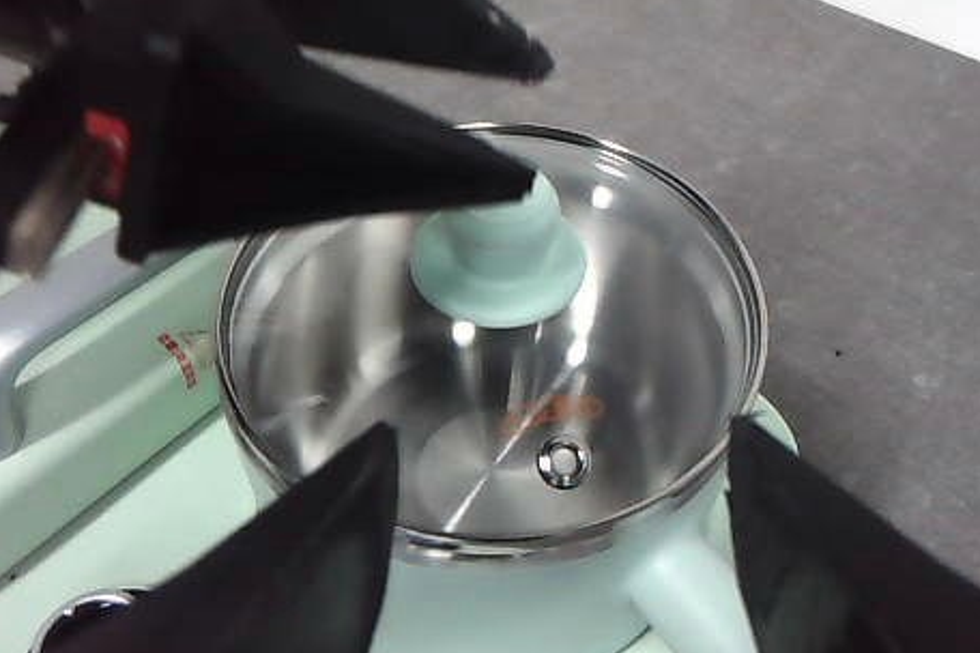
Give the along-axis distance from the fingertip plane to the lid @ (650, 310). Report lengths in mm.
179mm
Q: lateral offset of the lid @ (650, 310) from the end effector's fingertips. Report lengths in mm.
29mm to the right
